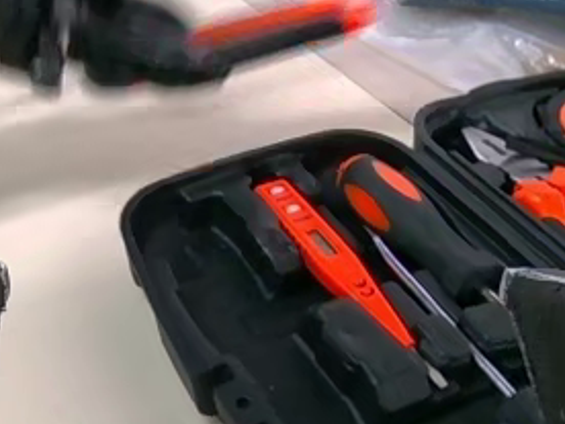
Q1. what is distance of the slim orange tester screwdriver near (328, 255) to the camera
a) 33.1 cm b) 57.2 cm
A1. a

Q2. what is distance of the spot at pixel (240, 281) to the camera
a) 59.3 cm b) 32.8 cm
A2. b

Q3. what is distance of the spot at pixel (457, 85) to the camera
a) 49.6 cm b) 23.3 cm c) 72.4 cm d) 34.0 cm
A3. a

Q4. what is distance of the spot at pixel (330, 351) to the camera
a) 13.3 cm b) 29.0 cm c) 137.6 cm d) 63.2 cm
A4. b

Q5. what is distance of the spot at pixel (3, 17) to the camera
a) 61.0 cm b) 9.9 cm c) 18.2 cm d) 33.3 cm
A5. d

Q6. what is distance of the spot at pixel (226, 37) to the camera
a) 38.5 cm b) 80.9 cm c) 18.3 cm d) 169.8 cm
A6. a

